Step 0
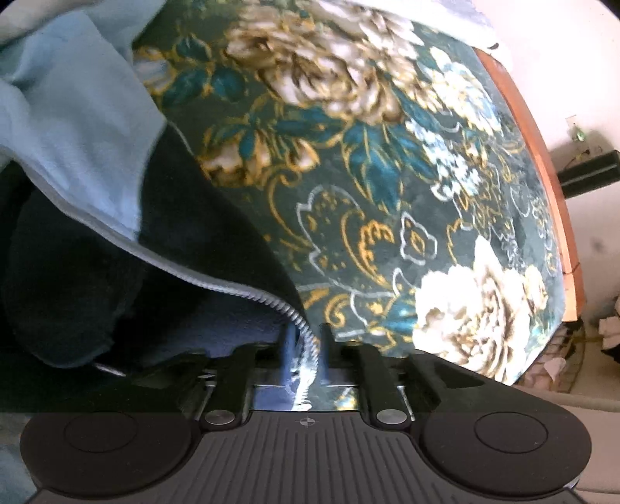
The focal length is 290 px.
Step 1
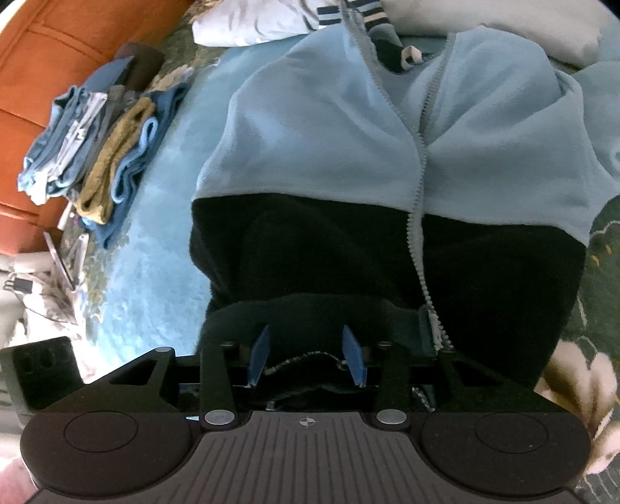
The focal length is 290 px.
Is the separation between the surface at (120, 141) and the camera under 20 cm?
No.
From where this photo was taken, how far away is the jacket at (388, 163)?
20.4 cm.
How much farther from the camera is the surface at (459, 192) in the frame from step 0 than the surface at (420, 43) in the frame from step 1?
7.4 cm.
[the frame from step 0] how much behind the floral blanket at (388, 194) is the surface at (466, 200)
4.7 cm.
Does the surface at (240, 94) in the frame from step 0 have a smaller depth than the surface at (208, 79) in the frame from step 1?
Yes.
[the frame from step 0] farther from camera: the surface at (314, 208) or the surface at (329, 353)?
The surface at (314, 208).
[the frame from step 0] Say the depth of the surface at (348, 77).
28.3 cm.
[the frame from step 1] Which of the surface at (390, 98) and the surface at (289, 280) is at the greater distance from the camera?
The surface at (390, 98).
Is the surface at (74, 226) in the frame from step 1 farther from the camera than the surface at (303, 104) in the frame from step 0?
Yes.
